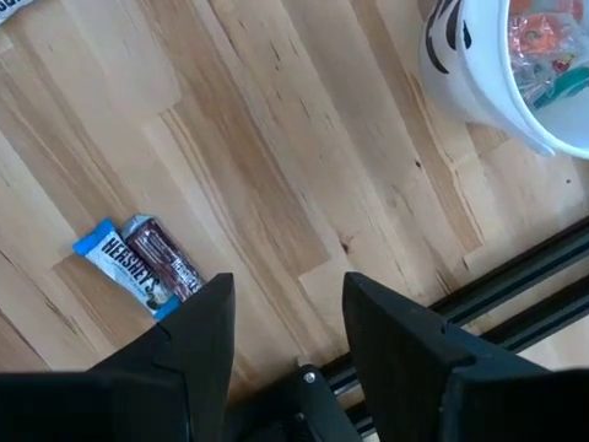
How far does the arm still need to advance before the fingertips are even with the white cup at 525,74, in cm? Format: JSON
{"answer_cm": 17.1}
